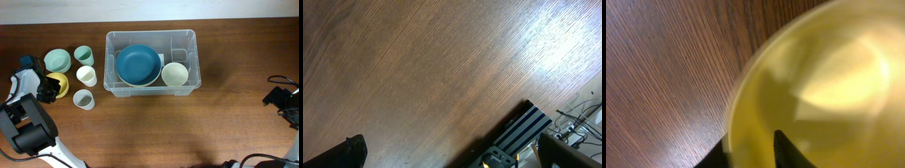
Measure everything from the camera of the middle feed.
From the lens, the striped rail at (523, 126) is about 31 cm away.
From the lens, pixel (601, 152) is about 105 cm away.
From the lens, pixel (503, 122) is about 33 cm away.
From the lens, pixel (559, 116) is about 111 cm away.
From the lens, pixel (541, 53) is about 28 cm away.
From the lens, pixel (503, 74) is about 29 cm away.
